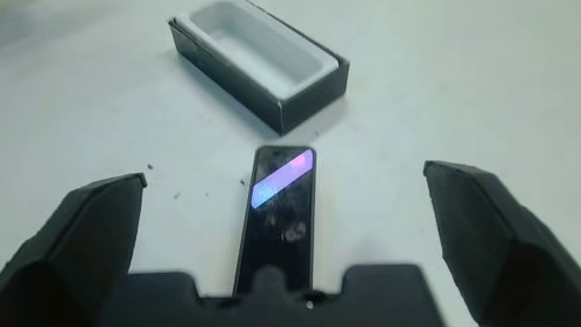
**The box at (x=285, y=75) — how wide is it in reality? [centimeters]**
About 5.2 centimeters across.

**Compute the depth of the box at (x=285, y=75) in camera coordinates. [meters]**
It's 0.207 meters away.

